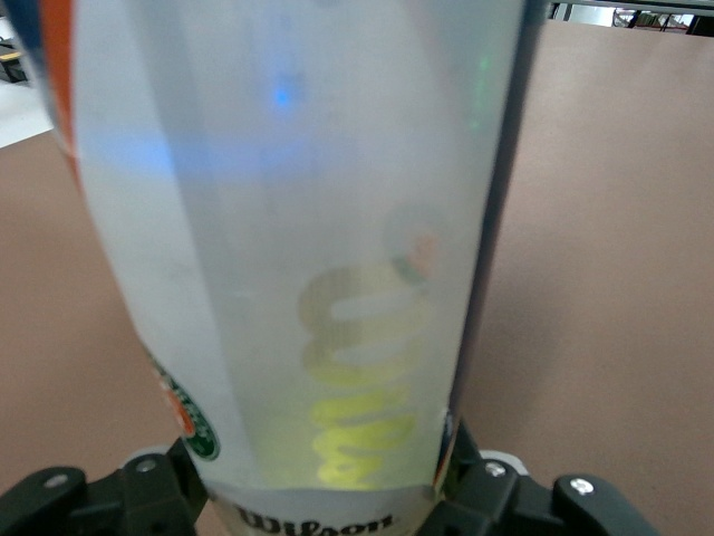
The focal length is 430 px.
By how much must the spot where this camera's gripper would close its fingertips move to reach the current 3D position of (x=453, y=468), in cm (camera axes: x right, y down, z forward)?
(3.7, -0.6, -4.0)

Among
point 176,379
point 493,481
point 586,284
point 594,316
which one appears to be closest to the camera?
point 176,379

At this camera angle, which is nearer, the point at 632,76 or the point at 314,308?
the point at 314,308

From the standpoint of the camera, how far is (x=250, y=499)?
0.331ft

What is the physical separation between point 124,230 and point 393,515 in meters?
0.091

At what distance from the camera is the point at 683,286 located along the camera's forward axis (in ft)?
0.971

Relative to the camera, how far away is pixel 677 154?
0.445 m

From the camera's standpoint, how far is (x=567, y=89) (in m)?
0.593

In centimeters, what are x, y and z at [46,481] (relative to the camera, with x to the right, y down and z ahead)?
(-7.3, 4.8, 9.9)

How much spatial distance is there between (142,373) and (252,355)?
0.652 feet

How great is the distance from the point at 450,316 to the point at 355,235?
0.087 ft

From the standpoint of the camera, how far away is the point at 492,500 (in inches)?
3.83

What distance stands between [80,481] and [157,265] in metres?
0.072

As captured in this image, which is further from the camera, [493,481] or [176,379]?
[493,481]

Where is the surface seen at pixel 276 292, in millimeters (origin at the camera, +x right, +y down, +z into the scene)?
(-14, 3, 70)

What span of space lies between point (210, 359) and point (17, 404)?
0.722ft

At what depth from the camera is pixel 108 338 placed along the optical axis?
0.851 feet

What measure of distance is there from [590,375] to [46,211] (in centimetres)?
42.7

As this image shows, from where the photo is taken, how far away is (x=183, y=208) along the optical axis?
6.3cm

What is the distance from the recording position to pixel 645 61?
2.272 ft

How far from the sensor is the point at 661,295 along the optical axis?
0.289 meters

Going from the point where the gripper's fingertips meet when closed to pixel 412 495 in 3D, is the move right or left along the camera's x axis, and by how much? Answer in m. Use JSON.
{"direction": "right", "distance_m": 0.023}

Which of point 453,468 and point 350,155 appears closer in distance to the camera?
point 350,155

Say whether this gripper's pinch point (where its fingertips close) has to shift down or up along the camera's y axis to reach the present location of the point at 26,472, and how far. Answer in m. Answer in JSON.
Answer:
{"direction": "down", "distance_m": 0.031}

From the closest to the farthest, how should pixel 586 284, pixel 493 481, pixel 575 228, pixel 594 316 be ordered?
pixel 493 481, pixel 594 316, pixel 586 284, pixel 575 228

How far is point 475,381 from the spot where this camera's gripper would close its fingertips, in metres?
0.105

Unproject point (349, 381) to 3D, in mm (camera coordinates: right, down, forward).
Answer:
(-2, 20, 80)
